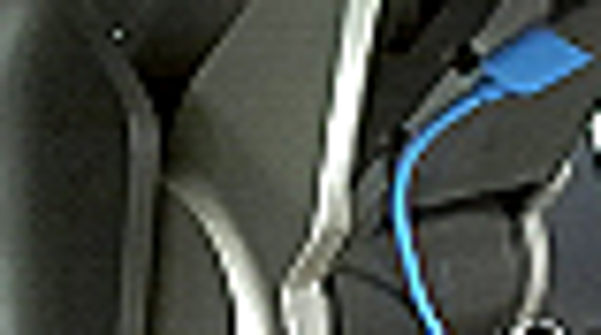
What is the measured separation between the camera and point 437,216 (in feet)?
0.853

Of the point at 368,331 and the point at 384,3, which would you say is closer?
the point at 384,3

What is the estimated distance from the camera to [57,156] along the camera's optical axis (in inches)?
8.88

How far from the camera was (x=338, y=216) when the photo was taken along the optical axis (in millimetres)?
202

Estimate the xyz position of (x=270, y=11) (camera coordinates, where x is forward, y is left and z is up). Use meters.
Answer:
(0.207, 0.009, 0.048)

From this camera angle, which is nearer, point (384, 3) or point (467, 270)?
point (384, 3)

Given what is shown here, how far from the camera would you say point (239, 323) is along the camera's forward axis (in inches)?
8.22

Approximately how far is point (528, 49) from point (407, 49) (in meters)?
0.037

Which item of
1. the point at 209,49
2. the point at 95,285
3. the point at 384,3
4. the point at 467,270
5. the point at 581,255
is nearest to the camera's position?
the point at 384,3

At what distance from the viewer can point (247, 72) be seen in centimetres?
21.4

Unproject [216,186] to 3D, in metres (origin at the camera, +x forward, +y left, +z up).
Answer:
(0.222, 0.027, -0.006)

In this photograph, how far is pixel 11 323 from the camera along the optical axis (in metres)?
0.233

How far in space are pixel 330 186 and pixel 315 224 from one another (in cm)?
1.2

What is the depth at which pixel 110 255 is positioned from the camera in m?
0.224

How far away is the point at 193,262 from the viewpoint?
0.221 metres

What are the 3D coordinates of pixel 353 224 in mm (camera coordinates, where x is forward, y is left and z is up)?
(213, -16, -17)

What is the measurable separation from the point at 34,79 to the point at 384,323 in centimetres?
14.5

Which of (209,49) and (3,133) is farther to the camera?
(209,49)

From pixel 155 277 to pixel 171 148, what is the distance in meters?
0.045

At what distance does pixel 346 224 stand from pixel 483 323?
0.109m

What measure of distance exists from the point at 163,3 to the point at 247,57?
10.7 cm

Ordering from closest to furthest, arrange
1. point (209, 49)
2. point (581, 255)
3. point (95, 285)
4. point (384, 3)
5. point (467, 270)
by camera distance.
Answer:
point (384, 3) < point (95, 285) < point (467, 270) < point (209, 49) < point (581, 255)

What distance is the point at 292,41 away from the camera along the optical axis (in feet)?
0.661
